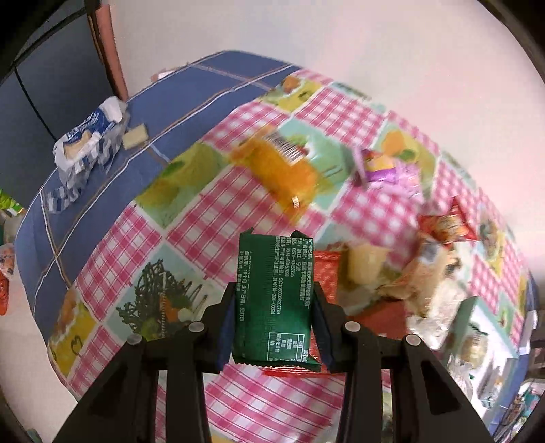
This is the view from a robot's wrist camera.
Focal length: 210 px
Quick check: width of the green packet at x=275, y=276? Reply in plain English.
To grasp the green packet at x=275, y=276, the gripper must open about 38 mm.
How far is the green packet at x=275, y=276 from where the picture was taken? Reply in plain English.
The z-distance from the camera to the green packet at x=275, y=276 is 102 mm.
